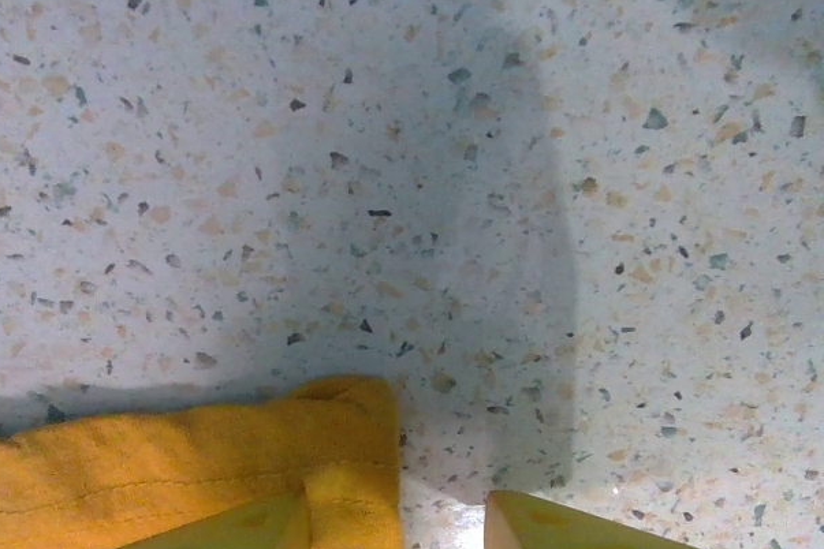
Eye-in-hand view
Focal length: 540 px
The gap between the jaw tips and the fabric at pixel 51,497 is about 6 cm.
